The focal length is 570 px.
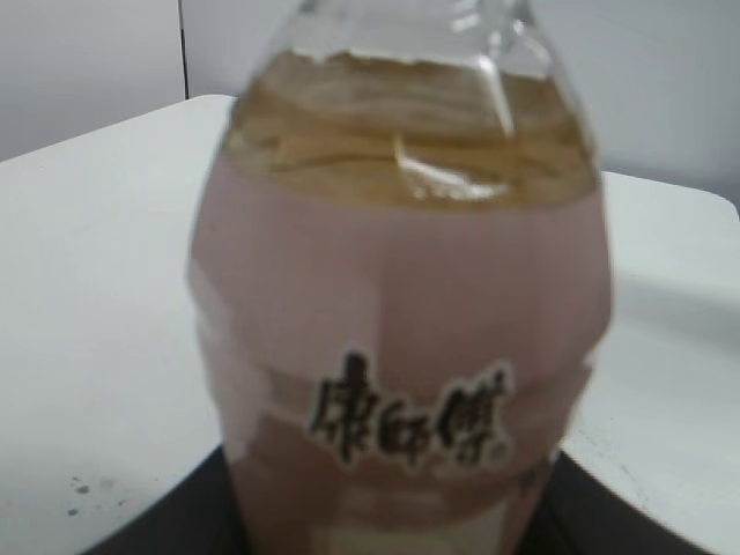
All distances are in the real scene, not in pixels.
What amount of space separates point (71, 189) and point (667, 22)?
0.528m

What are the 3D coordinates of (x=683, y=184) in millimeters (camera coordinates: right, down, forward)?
(310, -73, 567)

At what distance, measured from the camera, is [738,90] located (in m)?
0.509

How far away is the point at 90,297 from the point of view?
1.149 feet

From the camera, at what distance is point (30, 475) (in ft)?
0.794

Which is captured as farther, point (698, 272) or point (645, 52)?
point (645, 52)

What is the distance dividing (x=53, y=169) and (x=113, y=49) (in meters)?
0.194

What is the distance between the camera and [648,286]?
0.403 meters

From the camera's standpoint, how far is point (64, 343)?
31.4 centimetres

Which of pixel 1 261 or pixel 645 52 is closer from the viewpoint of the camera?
pixel 1 261

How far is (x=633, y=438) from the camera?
11.11 inches

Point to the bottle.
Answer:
(405,313)

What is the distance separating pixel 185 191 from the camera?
0.481 m

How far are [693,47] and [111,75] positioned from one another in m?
0.582

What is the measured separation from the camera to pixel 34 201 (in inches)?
17.56

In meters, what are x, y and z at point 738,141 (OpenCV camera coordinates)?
(0.339, -0.108, 0.529)

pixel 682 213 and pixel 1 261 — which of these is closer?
pixel 1 261

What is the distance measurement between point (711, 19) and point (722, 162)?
5.21 inches
